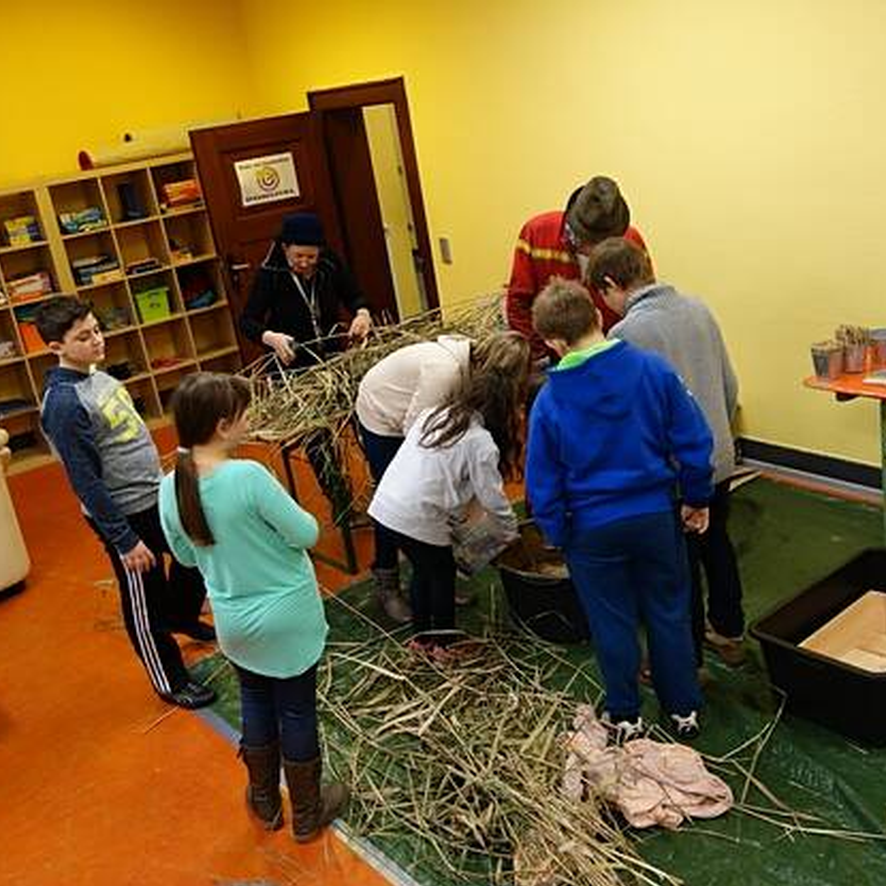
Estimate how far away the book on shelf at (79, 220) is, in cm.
684.0
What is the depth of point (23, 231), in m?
6.652
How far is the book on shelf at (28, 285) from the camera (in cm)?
671.5
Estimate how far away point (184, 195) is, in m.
7.143
